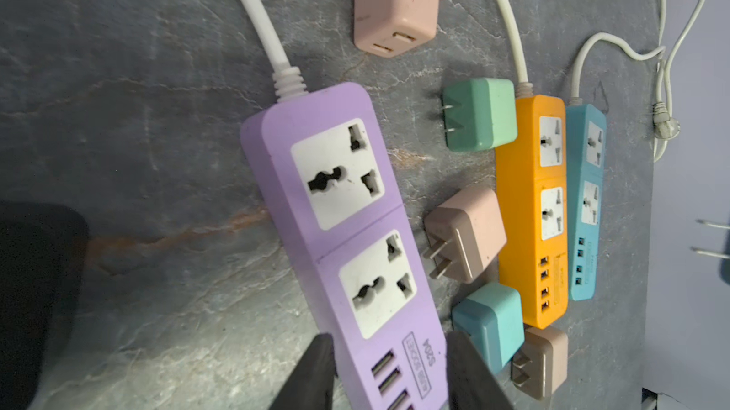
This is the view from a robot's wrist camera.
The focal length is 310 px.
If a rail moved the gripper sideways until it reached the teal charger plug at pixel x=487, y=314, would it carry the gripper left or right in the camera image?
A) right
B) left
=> A) right
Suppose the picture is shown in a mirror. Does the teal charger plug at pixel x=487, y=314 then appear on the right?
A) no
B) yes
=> A) no
